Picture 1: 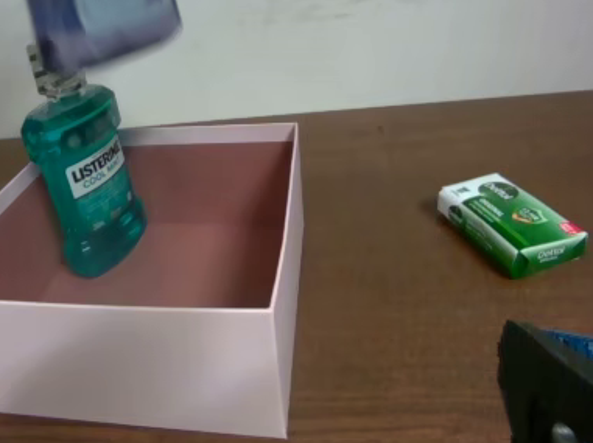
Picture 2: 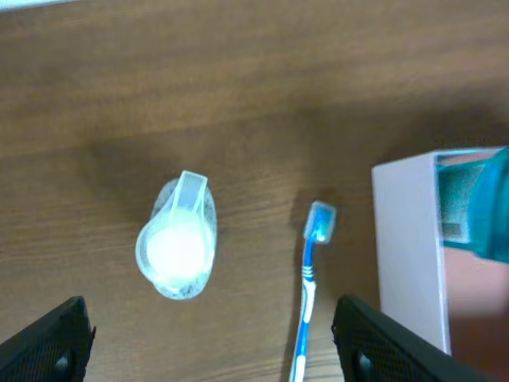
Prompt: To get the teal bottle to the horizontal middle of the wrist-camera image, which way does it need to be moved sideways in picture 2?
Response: left

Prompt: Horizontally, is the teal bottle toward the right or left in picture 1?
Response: left

